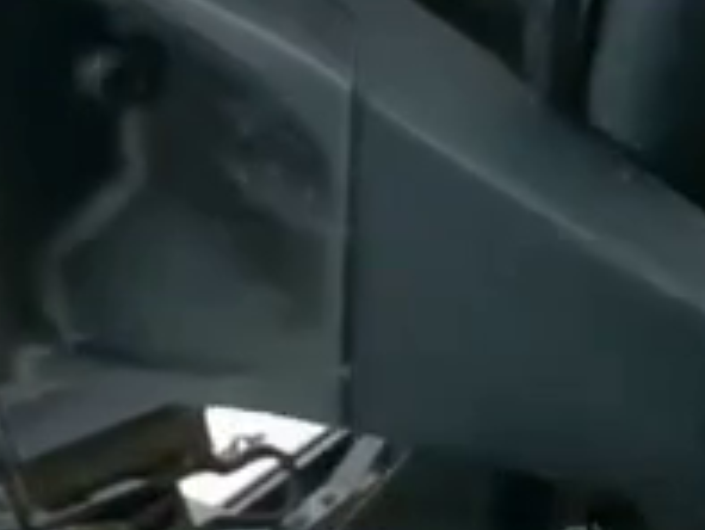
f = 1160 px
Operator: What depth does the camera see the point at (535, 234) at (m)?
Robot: 0.077 meters
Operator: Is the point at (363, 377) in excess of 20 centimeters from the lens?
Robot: no
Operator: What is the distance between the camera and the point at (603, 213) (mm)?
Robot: 77 millimeters
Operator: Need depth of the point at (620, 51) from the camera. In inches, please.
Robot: 3.1 inches
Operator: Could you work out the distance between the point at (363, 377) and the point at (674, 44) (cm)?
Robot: 3.4 centimeters
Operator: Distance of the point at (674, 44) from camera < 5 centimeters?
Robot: no
